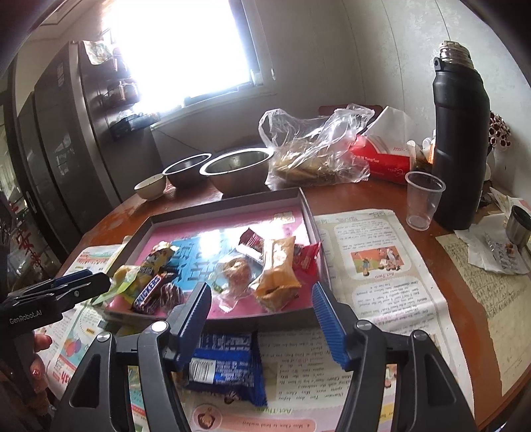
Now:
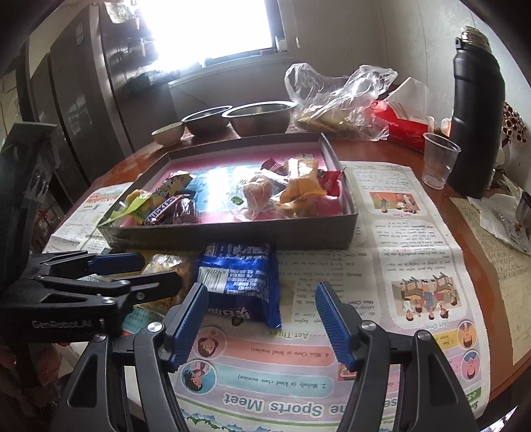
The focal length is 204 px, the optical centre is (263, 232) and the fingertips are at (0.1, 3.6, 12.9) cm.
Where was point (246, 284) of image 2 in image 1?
[232, 375]
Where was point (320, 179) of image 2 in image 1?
[296, 259]
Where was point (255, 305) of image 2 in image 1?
[242, 391]
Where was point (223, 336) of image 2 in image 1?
[218, 412]
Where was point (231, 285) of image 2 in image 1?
[218, 376]
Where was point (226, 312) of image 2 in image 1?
[218, 394]
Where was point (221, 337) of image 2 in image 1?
[216, 414]
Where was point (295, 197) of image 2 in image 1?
[271, 290]
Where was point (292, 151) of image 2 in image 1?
[271, 210]
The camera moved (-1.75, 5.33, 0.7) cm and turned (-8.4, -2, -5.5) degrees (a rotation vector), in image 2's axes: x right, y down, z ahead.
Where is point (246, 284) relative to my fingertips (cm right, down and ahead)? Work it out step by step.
Same point in image 1: (232, 375)
Lens distortion: too large to triangulate
Depth: about 14.1 cm
Right of the camera = (x - centre x) * depth / focal length = (246 - 263) * 14.1 / 204 = -1.2 cm
Down from the camera = (y - centre y) * depth / focal length = (284 - 232) * 14.1 / 204 = 3.6 cm
From the fingertips = (right, down, depth) - fingertips = (-1.2, 3.6, 14.1) - (0.1, 3.6, 12.9) = (-1.3, 0.0, 1.2) cm
Between the fingers? maybe
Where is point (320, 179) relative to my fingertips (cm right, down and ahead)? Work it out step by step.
Same point in image 1: (296, 259)
Lens distortion: small
Without the rotation = (296, 259) rotated by (8.4, 2, 5.5) degrees = (302, 232)
Parallax in y = 232 - 179 = 53 px
Pixels from centre = 232 - 232 = 0 px
Depth = (focal length * move down - pixels from centre * move ahead) / parallax = (204 * 5.33 - 0 * 0.7) / 53 = (1087.32 - 0) / 53 = 1087.32 / 53 = 20.5 cm
Right of the camera: about 6.0 cm
Down from the camera: about -5.6 cm
From the fingertips = (right, down, depth) - fingertips = (6.0, -5.6, 20.5) - (0.1, 3.6, 12.9) = (5.9, -9.2, 7.6) cm
Between the fingers? no
